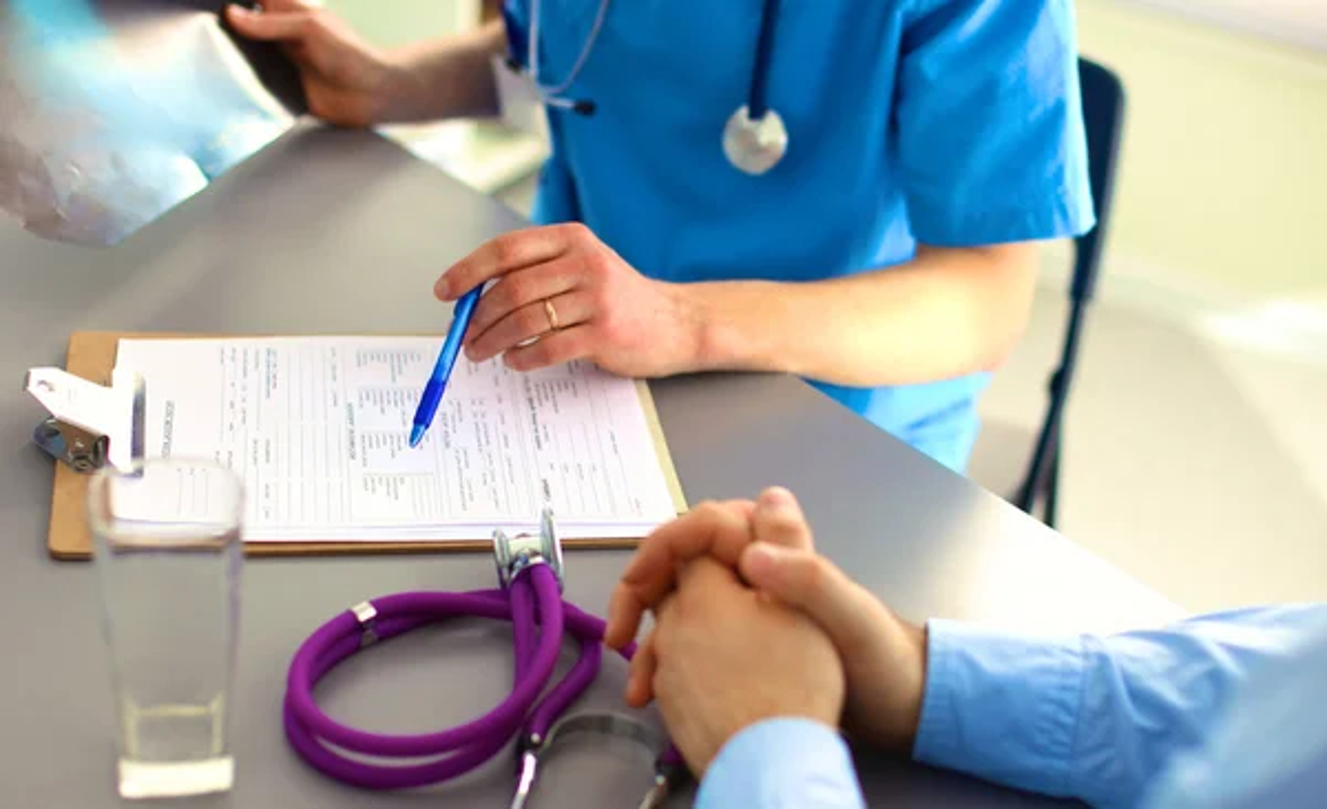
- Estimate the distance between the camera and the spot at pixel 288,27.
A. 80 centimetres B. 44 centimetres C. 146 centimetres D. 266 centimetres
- C
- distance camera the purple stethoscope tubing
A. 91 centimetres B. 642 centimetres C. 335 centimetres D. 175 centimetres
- A
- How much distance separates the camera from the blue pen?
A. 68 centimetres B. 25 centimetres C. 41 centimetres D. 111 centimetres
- D
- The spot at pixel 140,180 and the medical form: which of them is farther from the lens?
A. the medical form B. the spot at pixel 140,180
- B
